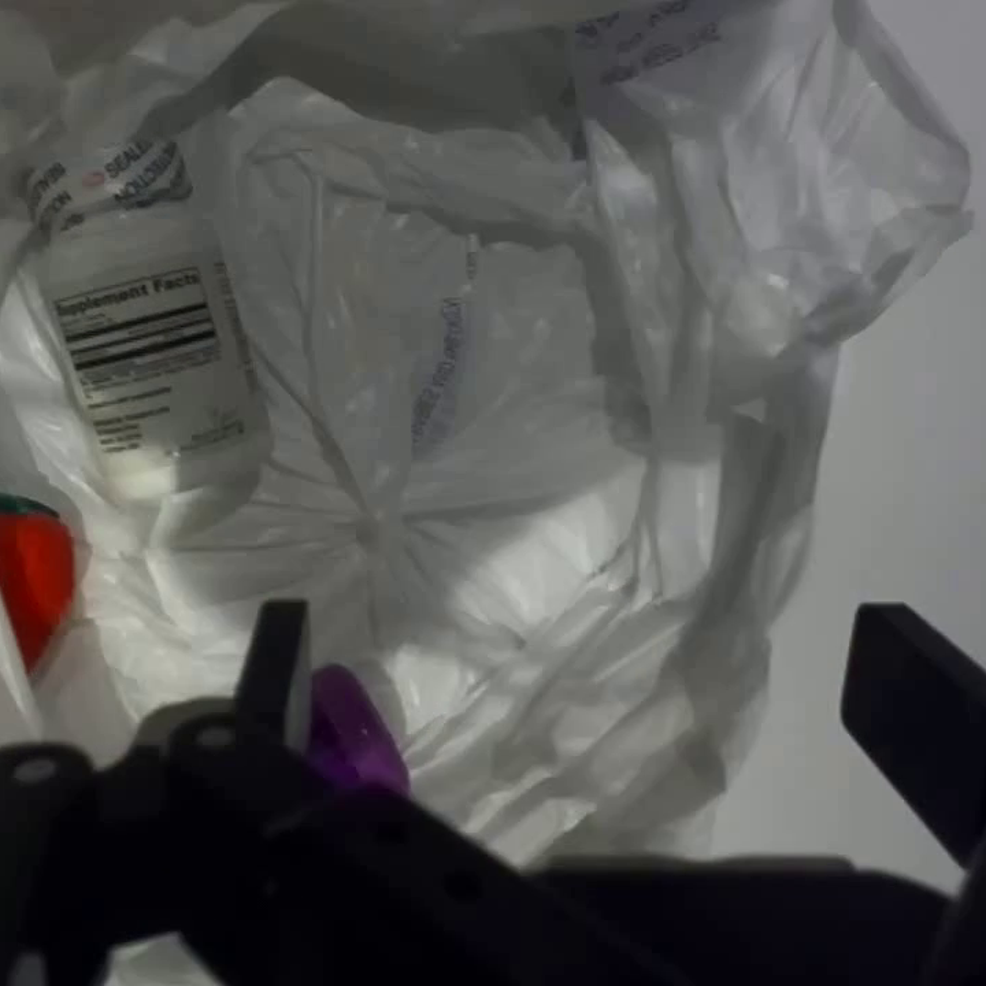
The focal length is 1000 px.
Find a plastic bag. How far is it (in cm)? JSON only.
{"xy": [569, 221], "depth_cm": 30.5}
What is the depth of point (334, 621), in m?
0.309
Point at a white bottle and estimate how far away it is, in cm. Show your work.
Pixel: (130, 271)
Edge pixels: (98, 157), (192, 486)
Span in the image = √((192 - 98)² + (486 - 157)²) = 342 px
True span ≈ 8.0 cm
Distance from the camera = focal length · true span / span in the image = 1000 · 8.0 / 342 = 23.4 cm
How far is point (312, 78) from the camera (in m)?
0.280
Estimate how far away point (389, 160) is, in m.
0.290
